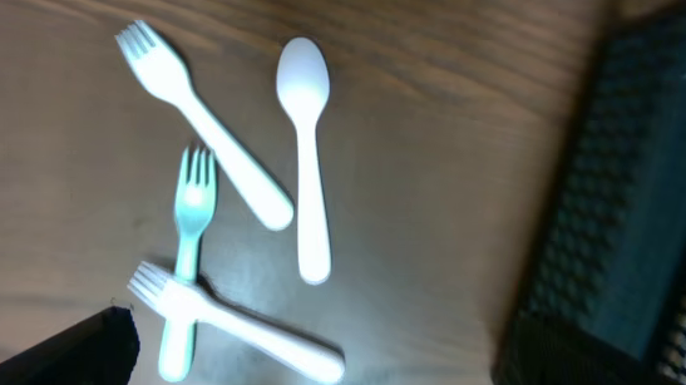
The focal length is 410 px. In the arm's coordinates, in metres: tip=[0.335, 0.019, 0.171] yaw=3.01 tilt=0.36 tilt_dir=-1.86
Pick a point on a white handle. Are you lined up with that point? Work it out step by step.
White handle: at (269, 202)
Spot straight below the gripper: (302, 209)
Error right in the picture ≈ -0.023 m
Error up in the picture ≈ 0.005 m
Picture right, in the arm's axes = (cos(yaw), sin(yaw)) = (cos(3.01), sin(3.01)) = (-0.991, 0.131)
Picture up, in the arm's axes = (-sin(yaw), cos(yaw)) = (-0.131, -0.991)
Move = error right · picture right + error up · picture up = -0.023 · (-0.991, 0.131) + 0.005 · (-0.131, -0.991) = (0.022, -0.008) m
New position = tip + move = (0.335, 0.019) + (0.022, -0.008) = (0.357, 0.011) m
Length of the move = √(0.022² + (-0.008)²) = 0.023 m
Lined up (within 0.02 m)? 0.023 ≥ 0.02, so no
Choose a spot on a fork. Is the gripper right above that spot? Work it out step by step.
Fork: at (157, 64)
Spot straight below the gripper: (302, 209)
Error right in the picture ≈ -0.093 m
Error up in the picture ≈ 0.094 m
Picture right, in the arm's axes = (cos(yaw), sin(yaw)) = (cos(3.01), sin(3.01)) = (-0.991, 0.131)
Picture up, in the arm's axes = (-sin(yaw), cos(yaw)) = (-0.131, -0.991)
Move = error right · picture right + error up · picture up = -0.093 · (-0.991, 0.131) + 0.094 · (-0.131, -0.991) = (0.080, -0.105) m
New position = tip + move = (0.335, 0.019) + (0.080, -0.105) = (0.415, -0.086) m
Length of the move = √(0.080² + (-0.105)²) = 0.132 m
Lined up (within 0.02 m)? 0.132 ≥ 0.02, so no
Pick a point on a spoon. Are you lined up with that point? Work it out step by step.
Spoon: at (301, 79)
Spot straight below the gripper: (302, 209)
Error right in the picture ≈ -0.001 m
Error up in the picture ≈ 0.086 m
Picture right, in the arm's axes = (cos(yaw), sin(yaw)) = (cos(3.01), sin(3.01)) = (-0.991, 0.131)
Picture up, in the arm's axes = (-sin(yaw), cos(yaw)) = (-0.131, -0.991)
Move = error right · picture right + error up · picture up = -0.001 · (-0.991, 0.131) + 0.086 · (-0.131, -0.991) = (-0.010, -0.085) m
New position = tip + move = (0.335, 0.019) + (-0.010, -0.085) = (0.325, -0.066) m
Length of the move = √((-0.010)² + (-0.085)²) = 0.086 m
Lined up (within 0.02 m)? 0.086 ≥ 0.02, so no
